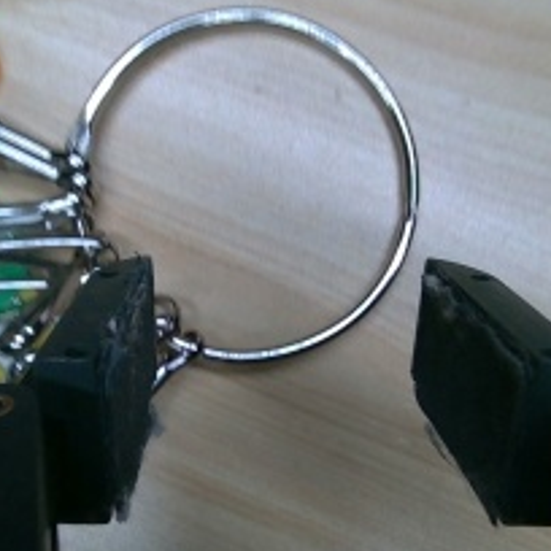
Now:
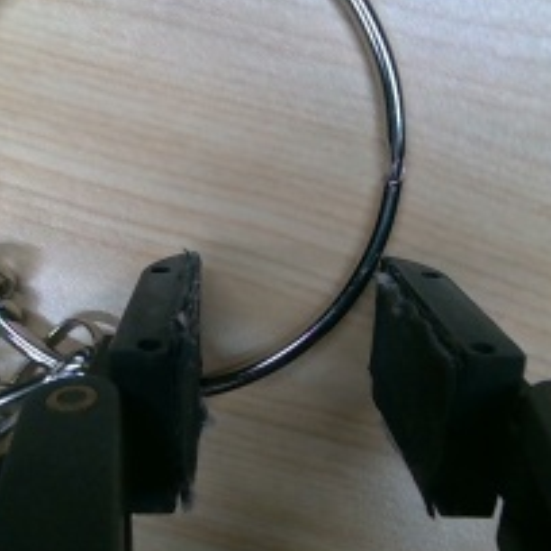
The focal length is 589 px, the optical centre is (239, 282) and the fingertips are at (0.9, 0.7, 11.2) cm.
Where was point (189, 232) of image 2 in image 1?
[254, 249]
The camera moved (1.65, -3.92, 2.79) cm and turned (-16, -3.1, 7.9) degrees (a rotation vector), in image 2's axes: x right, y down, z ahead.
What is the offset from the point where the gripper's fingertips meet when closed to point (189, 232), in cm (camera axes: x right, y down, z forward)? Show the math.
Same point in image 1: (254, 249)
Lens distortion: small
Corrected for the turn = (254, 249) rotated by (16, 3.1, -7.9) degrees = (271, 73)
Parallax in y = 73 - 232 = -159 px
Pixels from centre = 73 - 282 = -209 px
Depth = (focal length × move down - pixels from centre × move ahead) / parallax = (589 × (-3.92) - (-209) × 2.79) / (-159) = (-2308.88 - (-583.11)) / (-159) = -1725.77 / (-159) = 10.9 cm
Right of the camera = (x - centre x) × depth / focal length = (189 - 239) × 10.9 / 589 = -0.9 cm
Down from the camera = (y - centre y) × depth / focal length = (232 - 282) × 10.9 / 589 = -0.9 cm
Offset = (right, down, depth) - fingertips = (-0.9, -0.9, 10.9) - (0.9, 0.7, 11.2) = (-1.8, -1.6, -0.3) cm
Is that point where the fingertips would close? maybe
